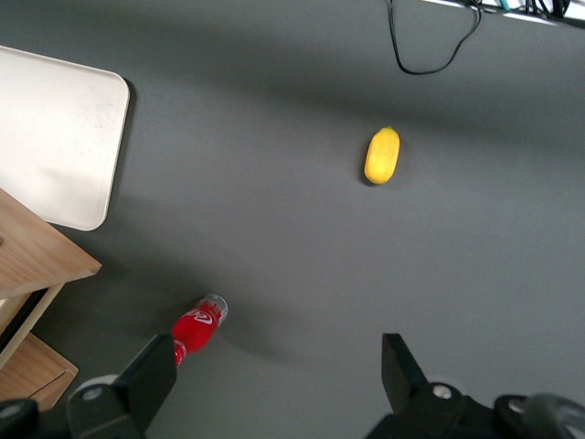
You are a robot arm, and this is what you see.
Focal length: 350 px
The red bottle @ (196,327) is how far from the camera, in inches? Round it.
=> about 19 inches
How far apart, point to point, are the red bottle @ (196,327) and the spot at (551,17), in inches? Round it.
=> about 29 inches
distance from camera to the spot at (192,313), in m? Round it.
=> about 0.52 metres
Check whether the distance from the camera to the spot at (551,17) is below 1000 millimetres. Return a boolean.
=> true
